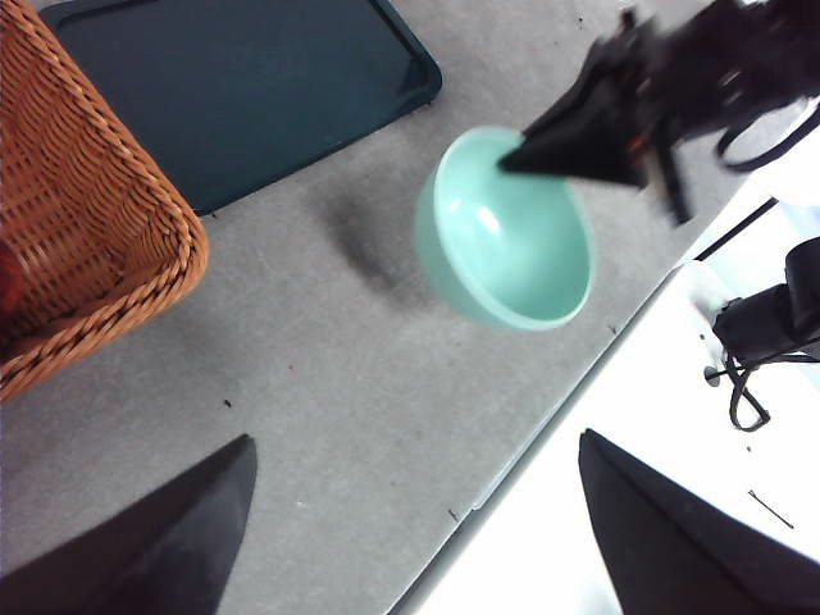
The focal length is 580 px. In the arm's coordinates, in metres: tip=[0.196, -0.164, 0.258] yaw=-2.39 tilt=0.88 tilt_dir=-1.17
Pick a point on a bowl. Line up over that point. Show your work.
Bowl: at (502, 237)
Where the gripper would land: (259, 540)
Offset right in the image ≈ 0.138 m
Offset up in the image ≈ 0.198 m
Image right, in the arm's axes = (cos(yaw), sin(yaw)) = (cos(-2.39), sin(-2.39)) = (-0.731, -0.683)
Image up, in the arm's axes = (-sin(yaw), cos(yaw)) = (0.683, -0.731)
Move = offset right × image right + offset up × image up = 0.138 × (-0.731, -0.683) + 0.198 × (0.683, -0.731) = (0.034, -0.239) m
Target = tip + move = (0.196, -0.164) + (0.034, -0.239) = (0.230, -0.403) m
Length of the move = √(0.034² + (-0.239)²) = 0.241 m
Lined up already (within 0.02 m)? 0.241 ≥ 0.02, so no
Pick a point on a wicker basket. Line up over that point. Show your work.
Wicker basket: at (109, 244)
Where the gripper would land: (259, 540)
Offset right in the image ≈ -0.103 m
Offset up in the image ≈ 0.151 m
Image right, in the arm's axes = (cos(yaw), sin(yaw)) = (cos(-2.39), sin(-2.39)) = (-0.731, -0.683)
Image up, in the arm's axes = (-sin(yaw), cos(yaw)) = (0.683, -0.731)
Move = offset right × image right + offset up × image up = -0.103 × (-0.731, -0.683) + 0.151 × (0.683, -0.731) = (0.178, -0.040) m
Target = tip + move = (0.196, -0.164) + (0.178, -0.040) = (0.374, -0.204) m
Length of the move = √(0.178² + (-0.040)²) = 0.182 m
Lined up already (within 0.02 m)? 0.182 ≥ 0.02, so no
